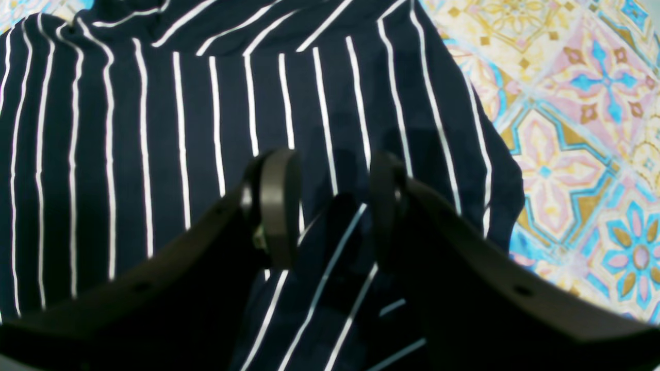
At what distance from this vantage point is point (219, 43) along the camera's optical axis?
0.213m

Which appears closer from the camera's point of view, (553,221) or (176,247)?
(176,247)

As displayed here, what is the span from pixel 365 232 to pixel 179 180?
0.441 feet

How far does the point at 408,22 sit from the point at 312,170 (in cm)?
13.5

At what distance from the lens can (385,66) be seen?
209mm

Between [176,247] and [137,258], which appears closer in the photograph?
[176,247]

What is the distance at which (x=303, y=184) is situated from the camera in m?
0.196

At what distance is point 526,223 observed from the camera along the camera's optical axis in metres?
0.194

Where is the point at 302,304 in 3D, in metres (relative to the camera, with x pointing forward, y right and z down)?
(0.184, -0.019, 0.078)

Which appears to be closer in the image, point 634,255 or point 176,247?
point 176,247

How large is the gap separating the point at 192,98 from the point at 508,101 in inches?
9.13

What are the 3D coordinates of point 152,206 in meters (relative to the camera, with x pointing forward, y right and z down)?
(0.196, -0.125, 0.014)

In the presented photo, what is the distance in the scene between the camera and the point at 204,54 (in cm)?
21.1

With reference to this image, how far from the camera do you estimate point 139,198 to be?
19.6 centimetres

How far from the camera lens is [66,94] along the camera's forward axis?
0.207m

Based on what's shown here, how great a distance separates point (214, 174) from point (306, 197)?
67 millimetres

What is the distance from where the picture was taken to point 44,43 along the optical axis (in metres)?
0.213

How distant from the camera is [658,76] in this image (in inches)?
8.29

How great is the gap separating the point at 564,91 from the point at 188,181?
0.282m

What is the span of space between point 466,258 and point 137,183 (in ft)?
0.706

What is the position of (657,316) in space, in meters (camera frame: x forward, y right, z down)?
(0.186, 0.221, 0.088)
